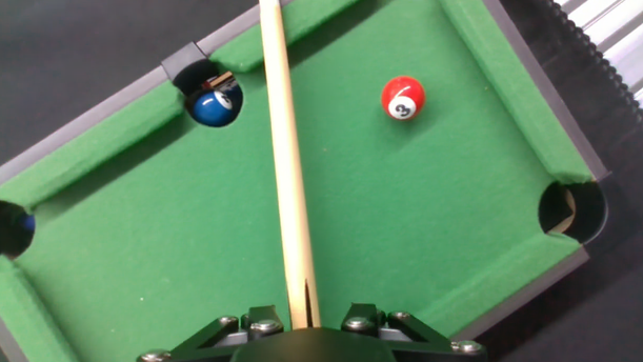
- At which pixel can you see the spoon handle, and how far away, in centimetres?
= no spoon handle in this image
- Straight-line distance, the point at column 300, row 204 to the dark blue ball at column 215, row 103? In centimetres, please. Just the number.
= 8.5
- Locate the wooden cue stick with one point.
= column 287, row 153
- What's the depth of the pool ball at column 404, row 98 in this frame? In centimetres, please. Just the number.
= 26.6
